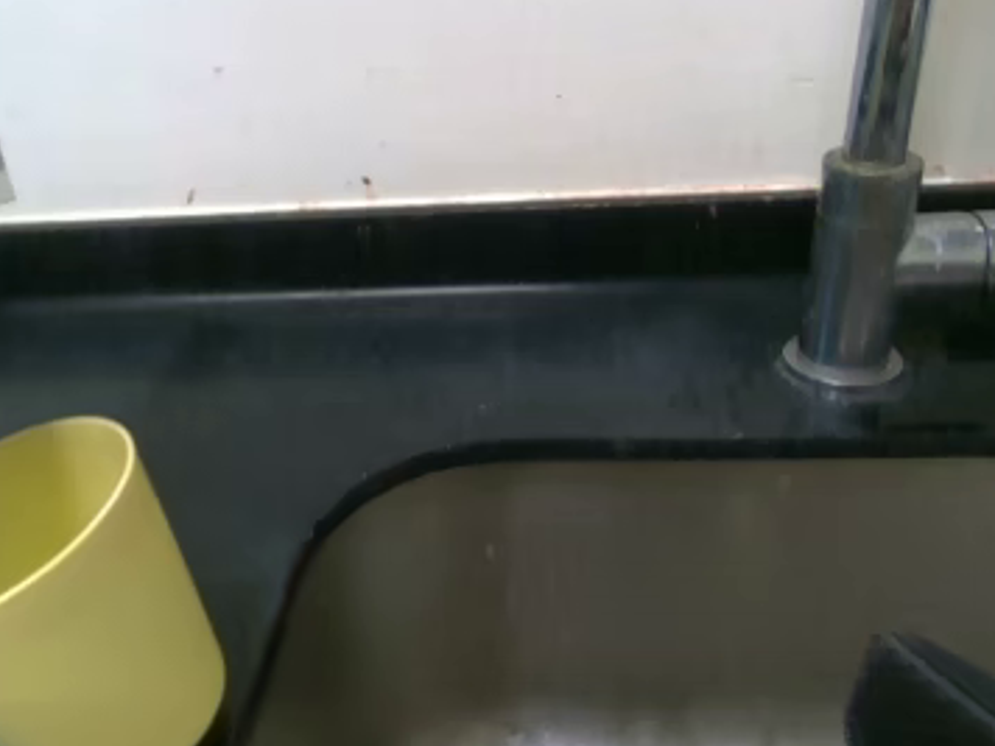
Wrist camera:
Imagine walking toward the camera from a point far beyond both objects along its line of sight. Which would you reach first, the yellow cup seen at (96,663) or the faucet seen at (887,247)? the faucet
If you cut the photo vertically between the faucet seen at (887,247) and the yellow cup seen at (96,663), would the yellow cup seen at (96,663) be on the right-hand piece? no
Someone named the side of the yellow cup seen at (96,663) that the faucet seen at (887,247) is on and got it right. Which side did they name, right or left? right
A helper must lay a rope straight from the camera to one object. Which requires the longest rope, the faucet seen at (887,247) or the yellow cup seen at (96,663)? the faucet
